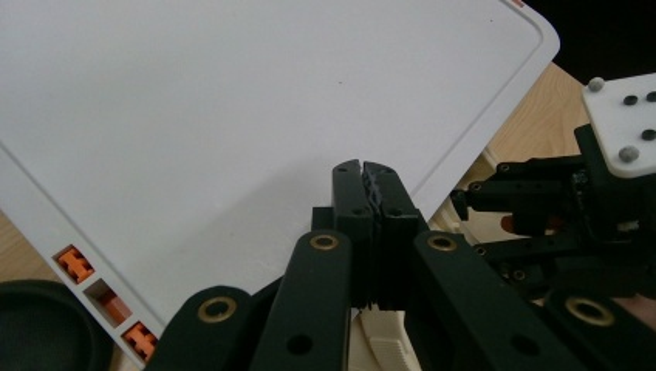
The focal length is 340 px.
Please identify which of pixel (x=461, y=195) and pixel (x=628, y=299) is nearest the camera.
pixel (x=628, y=299)
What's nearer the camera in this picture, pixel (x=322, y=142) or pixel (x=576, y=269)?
pixel (x=322, y=142)
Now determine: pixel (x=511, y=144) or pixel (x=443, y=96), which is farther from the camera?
pixel (x=511, y=144)
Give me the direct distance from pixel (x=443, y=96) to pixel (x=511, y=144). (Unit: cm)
28.8
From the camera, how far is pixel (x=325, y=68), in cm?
14.1
